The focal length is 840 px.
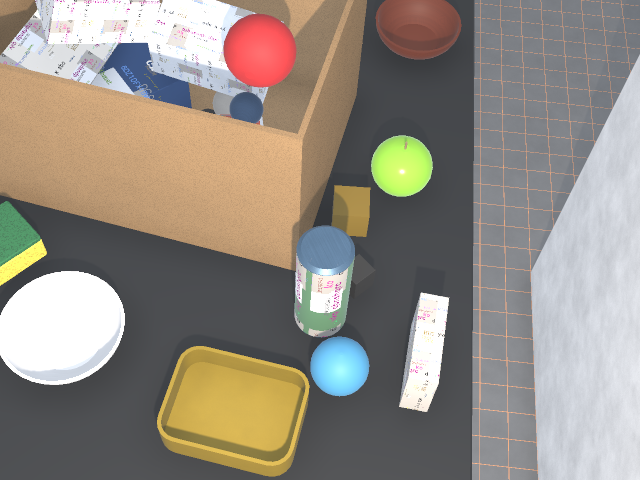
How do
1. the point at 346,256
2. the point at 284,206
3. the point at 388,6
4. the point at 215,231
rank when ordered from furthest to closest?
1. the point at 388,6
2. the point at 215,231
3. the point at 284,206
4. the point at 346,256

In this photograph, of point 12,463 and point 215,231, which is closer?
point 12,463

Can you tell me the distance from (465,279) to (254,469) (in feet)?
0.99

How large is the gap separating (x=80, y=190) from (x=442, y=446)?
0.45 m

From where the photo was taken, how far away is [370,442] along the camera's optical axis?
0.80m

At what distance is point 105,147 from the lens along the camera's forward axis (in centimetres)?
80.1

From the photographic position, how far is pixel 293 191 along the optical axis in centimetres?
77.8

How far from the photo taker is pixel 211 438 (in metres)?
0.79

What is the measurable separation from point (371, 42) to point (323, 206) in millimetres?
265

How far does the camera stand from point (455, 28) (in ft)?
3.51

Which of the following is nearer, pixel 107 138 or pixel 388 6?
pixel 107 138

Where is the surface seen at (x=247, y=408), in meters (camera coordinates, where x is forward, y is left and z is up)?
(0.812, 0.070, -0.162)

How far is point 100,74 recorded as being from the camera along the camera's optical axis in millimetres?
952

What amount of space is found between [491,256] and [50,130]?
1.13m

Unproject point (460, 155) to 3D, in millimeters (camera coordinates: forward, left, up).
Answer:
(992, -165, 99)

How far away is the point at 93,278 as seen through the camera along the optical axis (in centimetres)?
84.2

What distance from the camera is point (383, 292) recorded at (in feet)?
2.92
